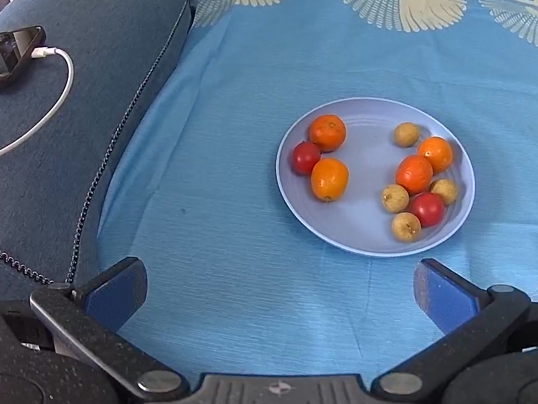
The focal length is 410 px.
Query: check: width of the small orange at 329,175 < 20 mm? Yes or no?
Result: No.
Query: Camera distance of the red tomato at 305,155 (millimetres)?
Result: Looks like 397 mm.
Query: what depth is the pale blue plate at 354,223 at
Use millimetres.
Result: About 373 mm from the camera.
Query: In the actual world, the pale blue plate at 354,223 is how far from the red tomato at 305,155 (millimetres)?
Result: Estimated: 80 mm.
